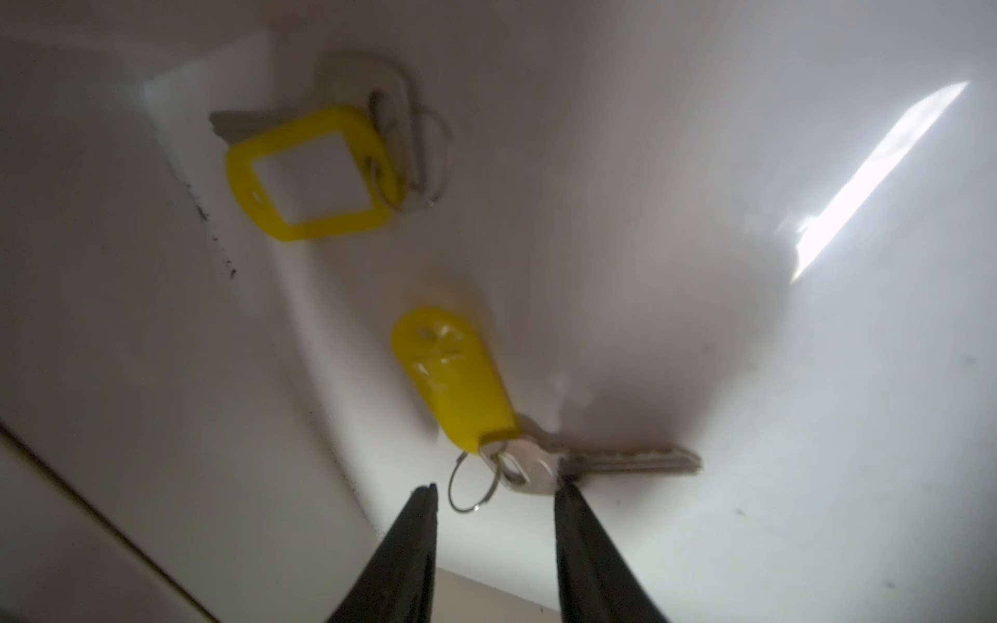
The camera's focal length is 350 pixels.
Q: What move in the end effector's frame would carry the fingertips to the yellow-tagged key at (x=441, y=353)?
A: 13 millimeters to the left, then 40 millimeters up, then 8 millimeters forward.
